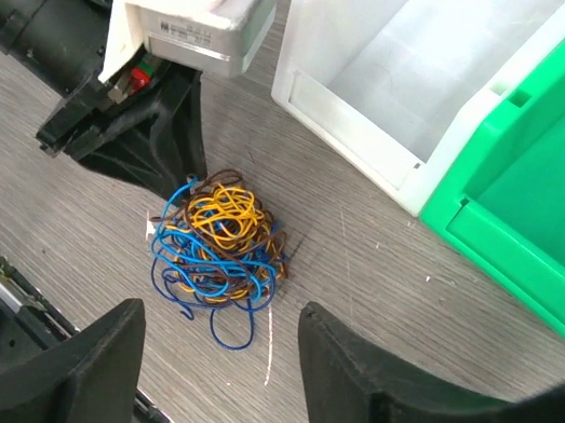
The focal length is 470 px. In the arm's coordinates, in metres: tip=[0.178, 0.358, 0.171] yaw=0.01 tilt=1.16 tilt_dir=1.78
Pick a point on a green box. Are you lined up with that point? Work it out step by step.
Green box: at (559, 205)
Where the gripper would land if it went straight down: (328, 340)
Error right in the picture ~ 0.129 m
Error up in the picture ~ 0.067 m
Picture right, in the arm's axes = (cos(yaw), sin(yaw)) = (cos(0.01), sin(0.01)) = (1.000, 0.010)
Picture up, in the arm's axes = (-sin(yaw), cos(yaw)) = (-0.010, 1.000)
Move = error right * picture right + error up * picture up = 0.129 * (1.000, 0.010) + 0.067 * (-0.010, 1.000) = (0.128, 0.068) m
Target = tip + move = (0.178, 0.358) + (0.128, 0.068) = (0.306, 0.426) m
Distance to move = sqrt(0.128**2 + 0.068**2) = 0.145 m
Lined up (within 0.02 m)? 0.145 >= 0.02, so no
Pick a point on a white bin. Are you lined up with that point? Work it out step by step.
White bin: at (403, 60)
Where the gripper would land if it went straight down: (328, 340)
Error right in the picture ~ 0.061 m
Error up in the picture ~ 0.173 m
Picture right, in the arm's axes = (cos(yaw), sin(yaw)) = (cos(0.01), sin(0.01)) = (1.000, 0.010)
Picture up, in the arm's axes = (-sin(yaw), cos(yaw)) = (-0.010, 1.000)
Move = error right * picture right + error up * picture up = 0.061 * (1.000, 0.010) + 0.173 * (-0.010, 1.000) = (0.059, 0.174) m
Target = tip + move = (0.178, 0.358) + (0.059, 0.174) = (0.237, 0.532) m
Distance to move = sqrt(0.059**2 + 0.174**2) = 0.184 m
Lined up (within 0.02 m)? 0.184 >= 0.02, so no
